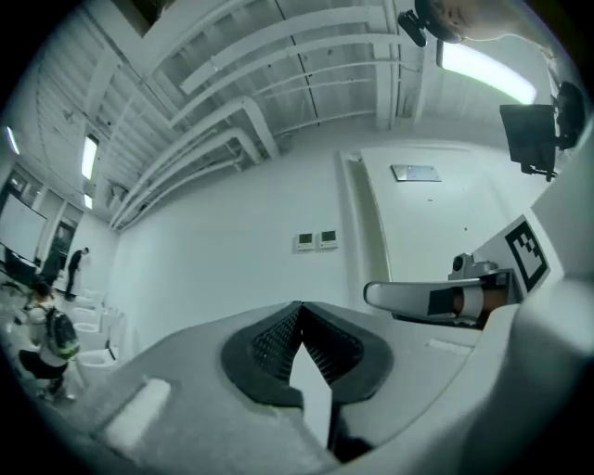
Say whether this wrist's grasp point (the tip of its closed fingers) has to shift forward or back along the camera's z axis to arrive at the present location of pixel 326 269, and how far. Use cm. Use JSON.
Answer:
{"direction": "forward", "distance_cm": 45.6}

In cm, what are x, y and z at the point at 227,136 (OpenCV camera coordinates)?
(-48.4, -67.2, 79.0)

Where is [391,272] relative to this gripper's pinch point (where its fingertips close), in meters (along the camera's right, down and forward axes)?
(0.325, 0.084, 0.325)

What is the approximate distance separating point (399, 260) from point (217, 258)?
35.56 inches

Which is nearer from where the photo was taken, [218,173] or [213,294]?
[213,294]

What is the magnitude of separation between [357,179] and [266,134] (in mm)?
664

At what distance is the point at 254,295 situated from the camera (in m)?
0.60

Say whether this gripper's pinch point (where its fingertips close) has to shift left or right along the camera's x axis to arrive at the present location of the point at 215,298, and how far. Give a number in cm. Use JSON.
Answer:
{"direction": "left", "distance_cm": 45.1}

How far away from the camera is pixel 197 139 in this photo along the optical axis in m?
0.82

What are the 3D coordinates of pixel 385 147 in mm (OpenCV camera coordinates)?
(518, -510, 668)

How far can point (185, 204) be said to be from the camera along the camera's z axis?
113.4 centimetres

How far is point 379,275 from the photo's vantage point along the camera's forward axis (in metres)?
0.49

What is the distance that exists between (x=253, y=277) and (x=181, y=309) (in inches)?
23.33

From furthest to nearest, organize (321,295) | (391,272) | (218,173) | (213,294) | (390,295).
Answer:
(218,173) → (213,294) → (321,295) → (391,272) → (390,295)

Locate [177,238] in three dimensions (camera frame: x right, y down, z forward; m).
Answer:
(-1.009, 0.042, 0.959)

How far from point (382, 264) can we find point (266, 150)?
104.0 cm

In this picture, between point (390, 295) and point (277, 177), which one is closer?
point (390, 295)

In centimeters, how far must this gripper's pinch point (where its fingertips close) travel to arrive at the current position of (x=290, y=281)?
50.3

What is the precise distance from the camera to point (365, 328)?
0.191 ft

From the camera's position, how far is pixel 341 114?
33.38 inches

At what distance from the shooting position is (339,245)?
0.59m

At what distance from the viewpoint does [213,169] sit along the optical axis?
1.02m

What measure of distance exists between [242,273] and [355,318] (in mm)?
690

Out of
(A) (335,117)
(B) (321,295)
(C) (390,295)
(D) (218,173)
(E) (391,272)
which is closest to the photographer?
(C) (390,295)

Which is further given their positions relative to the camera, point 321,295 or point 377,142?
point 377,142

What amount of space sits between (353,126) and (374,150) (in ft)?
1.48

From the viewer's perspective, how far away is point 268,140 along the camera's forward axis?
856 millimetres
